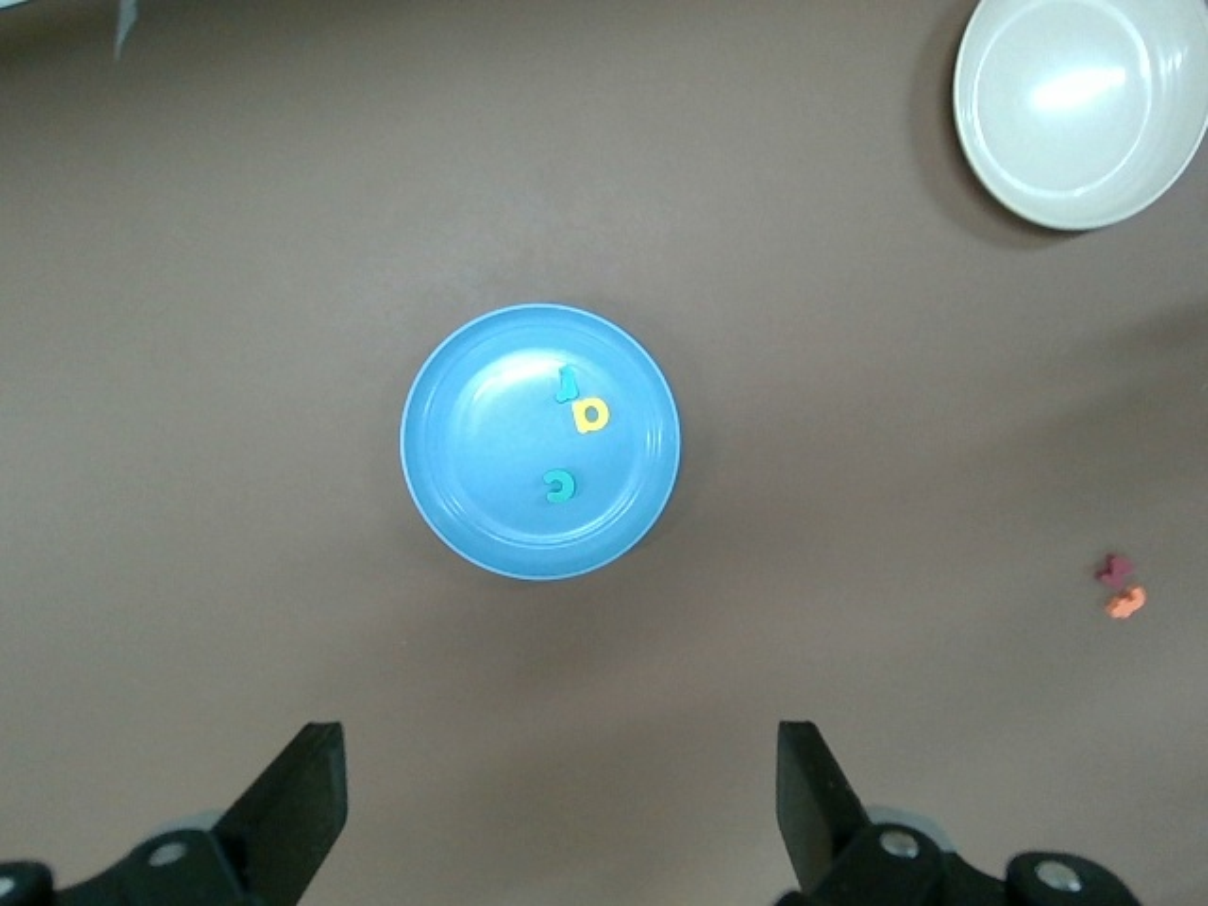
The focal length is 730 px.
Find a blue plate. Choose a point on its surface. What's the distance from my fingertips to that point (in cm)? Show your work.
Where the fingertips would meet: pixel (564, 738), depth ≈ 16.4 cm
Blue plate: pixel (538, 438), depth ≈ 53.8 cm
Ahead = object depth - fingertip depth = 53.8 - 16.4 = 37.4 cm
Right of the fingertips ≈ -4.2 cm
Down from the fingertips ≈ -7.9 cm
Straight-line distance = √(ahead² + right² + down²) = √(37.4² + (-4.2)² + (-7.9)²) = 38.5 cm
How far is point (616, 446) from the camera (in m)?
0.54
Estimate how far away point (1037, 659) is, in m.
0.60
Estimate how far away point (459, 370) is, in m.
0.52
